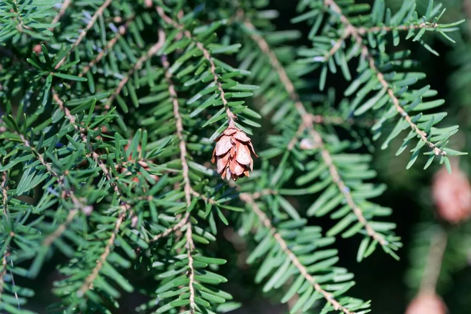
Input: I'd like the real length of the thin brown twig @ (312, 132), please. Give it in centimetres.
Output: 10.7 cm.
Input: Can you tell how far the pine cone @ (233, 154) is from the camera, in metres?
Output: 0.183 m.
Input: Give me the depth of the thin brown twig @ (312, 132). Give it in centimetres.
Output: 23.3 cm.
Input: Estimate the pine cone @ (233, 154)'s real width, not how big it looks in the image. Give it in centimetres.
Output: 1.8 cm.
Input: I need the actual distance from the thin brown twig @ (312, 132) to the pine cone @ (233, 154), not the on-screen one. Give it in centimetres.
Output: 6.0 cm.
